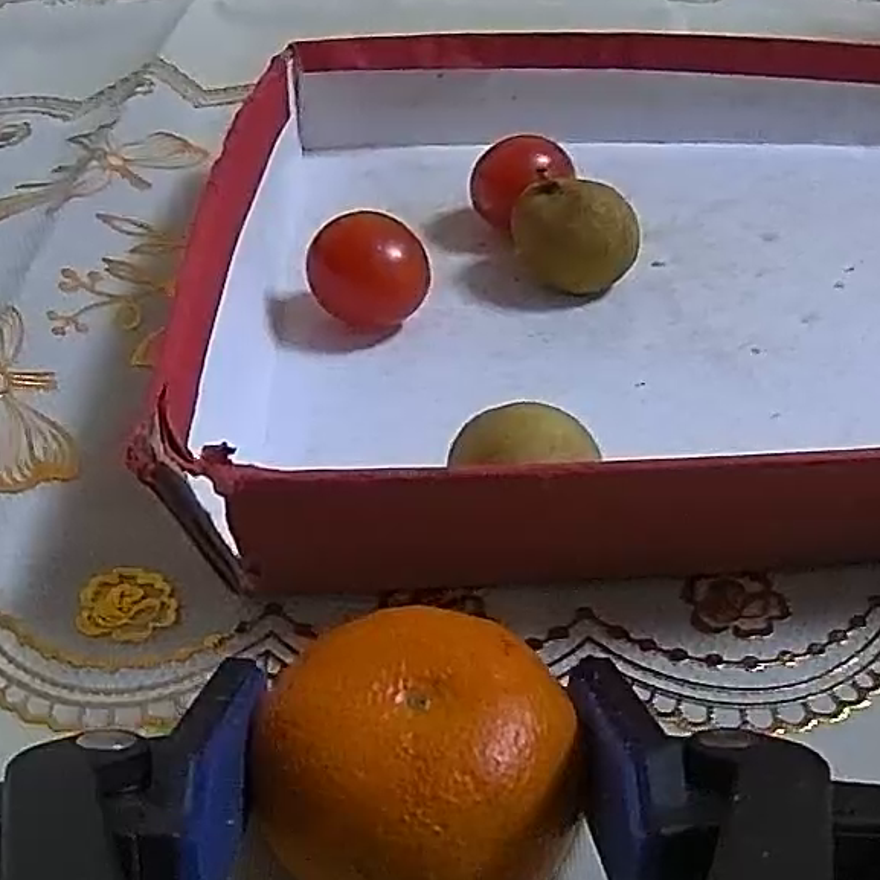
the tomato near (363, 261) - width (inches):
1.1
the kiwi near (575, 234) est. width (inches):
1.2
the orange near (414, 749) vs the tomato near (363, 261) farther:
tomato
